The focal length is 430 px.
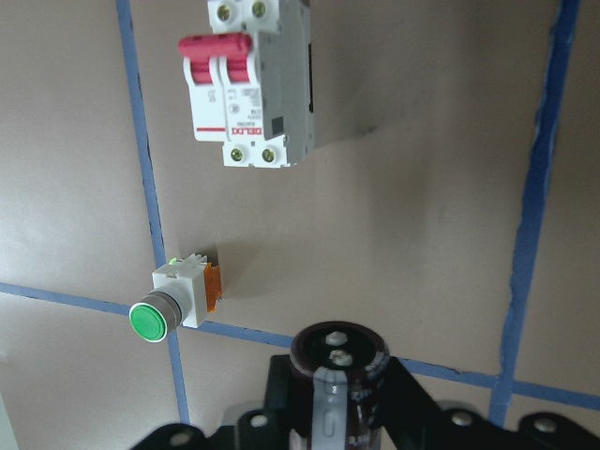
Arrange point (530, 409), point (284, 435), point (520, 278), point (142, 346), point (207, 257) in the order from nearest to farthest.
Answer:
point (284, 435)
point (520, 278)
point (530, 409)
point (207, 257)
point (142, 346)

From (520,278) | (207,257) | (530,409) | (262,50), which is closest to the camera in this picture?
(262,50)

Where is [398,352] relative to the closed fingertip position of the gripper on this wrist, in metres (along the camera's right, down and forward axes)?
(0.049, 0.024, 0.116)

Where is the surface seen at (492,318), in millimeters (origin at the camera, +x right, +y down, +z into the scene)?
(108, 54, 248)

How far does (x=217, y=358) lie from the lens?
333 mm

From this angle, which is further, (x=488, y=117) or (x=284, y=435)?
(x=488, y=117)

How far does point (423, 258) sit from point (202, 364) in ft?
0.642

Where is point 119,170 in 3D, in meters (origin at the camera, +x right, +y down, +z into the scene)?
(-0.130, -0.038, 0.305)

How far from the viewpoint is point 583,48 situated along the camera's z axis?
0.629ft

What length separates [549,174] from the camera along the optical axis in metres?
0.213

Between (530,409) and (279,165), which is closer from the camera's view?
(279,165)

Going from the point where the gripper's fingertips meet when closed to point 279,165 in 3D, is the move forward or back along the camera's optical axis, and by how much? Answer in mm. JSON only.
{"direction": "forward", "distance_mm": 54}

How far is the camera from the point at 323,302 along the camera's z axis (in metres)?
0.283

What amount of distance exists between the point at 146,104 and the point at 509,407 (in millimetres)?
294

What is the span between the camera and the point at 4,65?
1.013 feet

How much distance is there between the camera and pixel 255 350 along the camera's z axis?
317mm

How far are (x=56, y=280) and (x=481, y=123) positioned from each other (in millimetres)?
349

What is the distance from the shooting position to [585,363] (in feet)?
0.780

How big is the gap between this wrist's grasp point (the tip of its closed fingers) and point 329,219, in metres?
0.119

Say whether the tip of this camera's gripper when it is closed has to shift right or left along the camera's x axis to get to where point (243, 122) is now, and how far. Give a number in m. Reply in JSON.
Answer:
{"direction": "left", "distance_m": 0.038}

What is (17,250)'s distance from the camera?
372mm

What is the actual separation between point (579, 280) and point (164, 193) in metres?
0.255

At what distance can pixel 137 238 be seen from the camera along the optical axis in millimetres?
321

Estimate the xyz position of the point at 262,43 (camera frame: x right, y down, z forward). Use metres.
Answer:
(-0.017, -0.075, 0.180)

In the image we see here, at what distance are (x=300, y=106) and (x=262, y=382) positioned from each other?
0.684 ft

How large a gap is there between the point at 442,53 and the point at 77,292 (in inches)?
13.04
